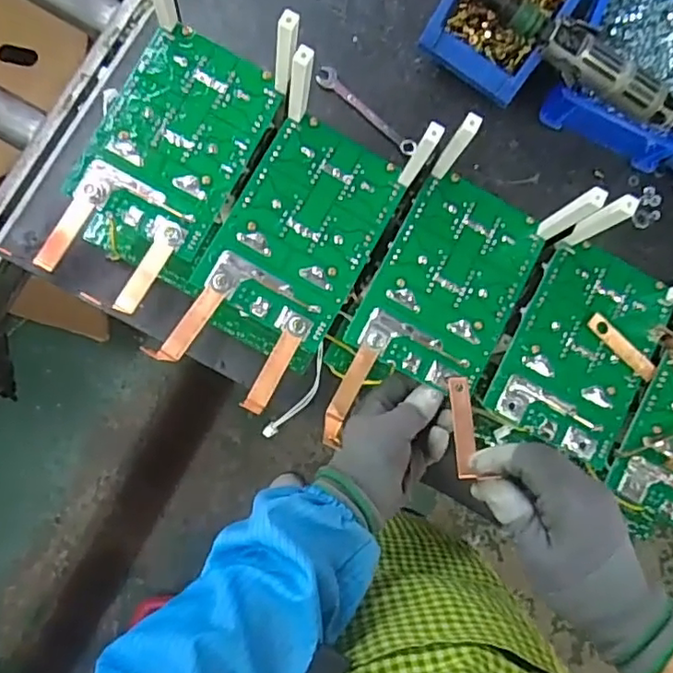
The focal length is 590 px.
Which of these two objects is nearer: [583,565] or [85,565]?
[583,565]

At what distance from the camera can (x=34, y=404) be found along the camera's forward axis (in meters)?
1.236

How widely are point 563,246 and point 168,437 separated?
98.8 centimetres

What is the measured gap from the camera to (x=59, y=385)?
4.073 ft

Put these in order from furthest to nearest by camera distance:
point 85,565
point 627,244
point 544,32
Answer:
point 85,565
point 627,244
point 544,32

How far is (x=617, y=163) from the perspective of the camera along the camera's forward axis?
2.122 feet

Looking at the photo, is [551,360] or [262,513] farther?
[551,360]

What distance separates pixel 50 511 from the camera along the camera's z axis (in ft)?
4.051

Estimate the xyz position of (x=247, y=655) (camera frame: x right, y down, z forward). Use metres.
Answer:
(-0.051, 0.181, 0.337)

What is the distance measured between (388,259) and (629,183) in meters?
0.347

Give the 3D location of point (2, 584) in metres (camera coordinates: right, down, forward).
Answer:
(-0.683, 0.506, 1.212)

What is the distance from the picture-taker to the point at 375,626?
0.446 metres

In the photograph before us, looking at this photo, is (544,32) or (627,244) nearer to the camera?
(544,32)

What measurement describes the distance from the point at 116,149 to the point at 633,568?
462mm

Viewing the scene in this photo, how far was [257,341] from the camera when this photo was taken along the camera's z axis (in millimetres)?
549

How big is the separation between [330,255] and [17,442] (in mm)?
1049

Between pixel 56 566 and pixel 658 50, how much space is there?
1.336m

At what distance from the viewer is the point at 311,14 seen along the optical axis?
0.623 metres

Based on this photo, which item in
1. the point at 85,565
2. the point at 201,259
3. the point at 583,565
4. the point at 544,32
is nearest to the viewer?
the point at 583,565

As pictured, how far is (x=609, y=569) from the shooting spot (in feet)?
1.169

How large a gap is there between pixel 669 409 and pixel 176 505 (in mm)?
1020

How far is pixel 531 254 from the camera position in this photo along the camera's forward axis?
487 mm

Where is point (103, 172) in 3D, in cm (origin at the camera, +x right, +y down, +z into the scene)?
(-17.8, -12.5, 45.3)
